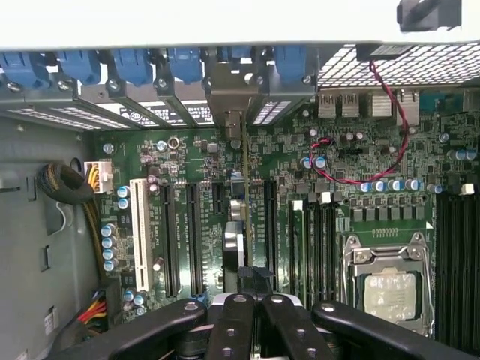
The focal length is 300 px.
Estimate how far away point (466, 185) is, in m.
0.225
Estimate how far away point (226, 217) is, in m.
0.237
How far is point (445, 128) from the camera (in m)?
0.241
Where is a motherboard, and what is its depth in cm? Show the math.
Location: (193, 190)
Opposite edges: (99, 207), (437, 222)
Apparent span = sqrt((437 - 99)^2 + (222 - 207)^2) = 338 px
True span: about 27.7 cm
Depth = focal length * true span / apparent span = 300 * 27.7 / 338 = 24.6 cm
